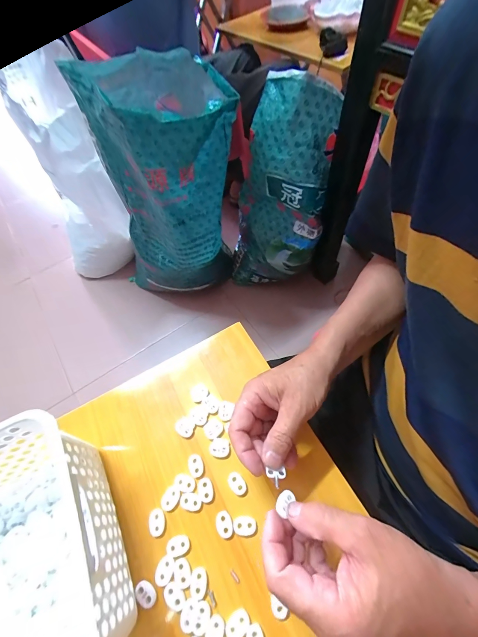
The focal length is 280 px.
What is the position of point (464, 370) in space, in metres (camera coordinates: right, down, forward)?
(0.181, 0.042, 0.227)

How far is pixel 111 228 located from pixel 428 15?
34.59 inches

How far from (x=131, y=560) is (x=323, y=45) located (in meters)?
1.220

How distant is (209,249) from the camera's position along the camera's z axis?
0.809 m

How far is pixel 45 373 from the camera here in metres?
1.084

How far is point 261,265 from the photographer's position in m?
0.906

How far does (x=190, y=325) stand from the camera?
1.015m

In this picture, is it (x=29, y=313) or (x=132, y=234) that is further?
(x=29, y=313)

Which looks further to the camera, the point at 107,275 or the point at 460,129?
the point at 107,275

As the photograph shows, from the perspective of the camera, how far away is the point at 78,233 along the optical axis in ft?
3.170

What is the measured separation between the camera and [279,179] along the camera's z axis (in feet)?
2.270

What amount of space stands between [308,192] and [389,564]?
68.7cm

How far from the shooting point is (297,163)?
649 millimetres

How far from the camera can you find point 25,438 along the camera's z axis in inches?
10.76

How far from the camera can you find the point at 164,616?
0.260m

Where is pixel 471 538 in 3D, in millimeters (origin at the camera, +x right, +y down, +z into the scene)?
(254, 240, 309)

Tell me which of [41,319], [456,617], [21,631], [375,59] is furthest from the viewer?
[41,319]

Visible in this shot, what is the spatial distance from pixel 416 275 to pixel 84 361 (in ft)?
3.647

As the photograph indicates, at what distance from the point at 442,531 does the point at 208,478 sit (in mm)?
268

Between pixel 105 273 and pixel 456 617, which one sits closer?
pixel 456 617

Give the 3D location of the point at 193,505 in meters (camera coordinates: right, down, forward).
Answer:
(-0.048, 0.199, 0.301)

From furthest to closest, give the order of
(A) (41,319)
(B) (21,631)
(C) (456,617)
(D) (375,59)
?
1. (A) (41,319)
2. (D) (375,59)
3. (B) (21,631)
4. (C) (456,617)

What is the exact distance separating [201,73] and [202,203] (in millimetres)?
297
